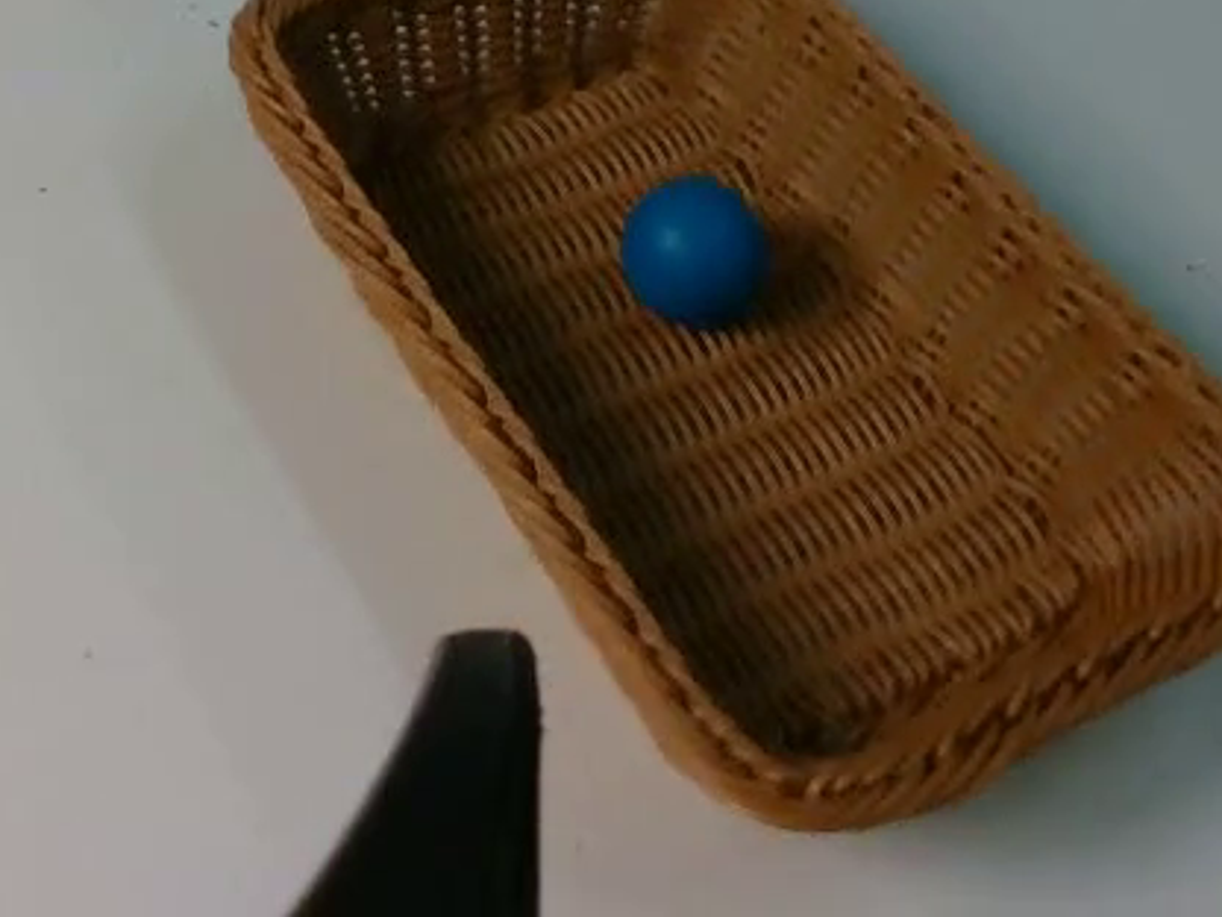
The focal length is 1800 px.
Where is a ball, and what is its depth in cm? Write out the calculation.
Location: (688, 251)
Opposite edges: (697, 174), (697, 330)
Size in pixels = 330 - 174 = 156 px
True size ≈ 4.6 cm
Distance from the camera = focal length × true size / size in pixels = 1800 × 4.6 / 156 = 53.1 cm
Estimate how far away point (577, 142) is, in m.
0.597
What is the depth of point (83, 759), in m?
0.444
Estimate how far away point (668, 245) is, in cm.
52.6
